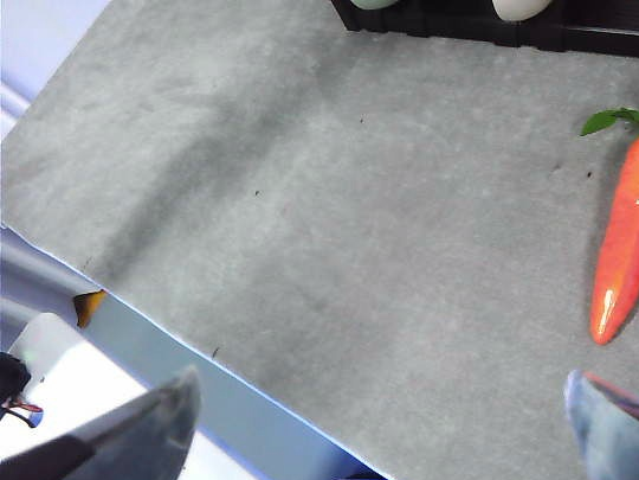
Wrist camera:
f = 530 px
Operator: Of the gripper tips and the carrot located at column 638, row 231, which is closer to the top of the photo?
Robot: the carrot located at column 638, row 231
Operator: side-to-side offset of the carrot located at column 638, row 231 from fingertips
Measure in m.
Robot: right by 0.154
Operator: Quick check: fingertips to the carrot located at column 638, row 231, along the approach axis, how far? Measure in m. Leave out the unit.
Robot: 0.202
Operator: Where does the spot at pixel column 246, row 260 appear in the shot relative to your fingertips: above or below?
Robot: above
